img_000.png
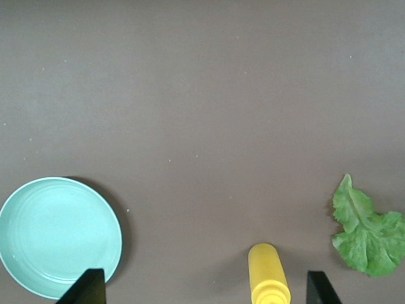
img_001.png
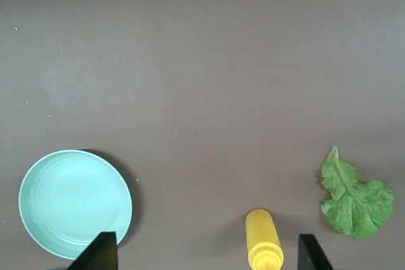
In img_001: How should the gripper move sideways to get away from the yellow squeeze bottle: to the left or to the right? left
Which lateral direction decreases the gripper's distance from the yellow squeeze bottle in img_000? right
